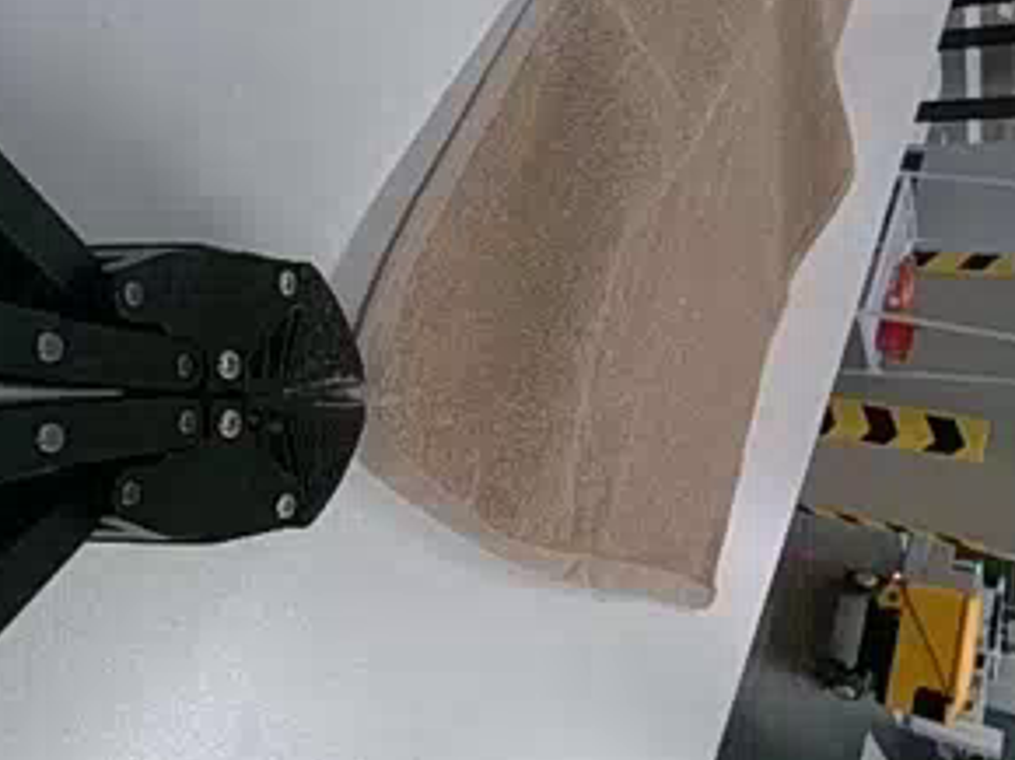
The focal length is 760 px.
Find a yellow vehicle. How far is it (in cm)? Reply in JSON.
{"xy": [918, 635], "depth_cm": 427.8}
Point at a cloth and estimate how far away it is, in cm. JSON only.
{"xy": [635, 190], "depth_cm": 34.9}
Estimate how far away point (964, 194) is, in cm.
262.1
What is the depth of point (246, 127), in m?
0.21
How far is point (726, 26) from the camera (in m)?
0.40
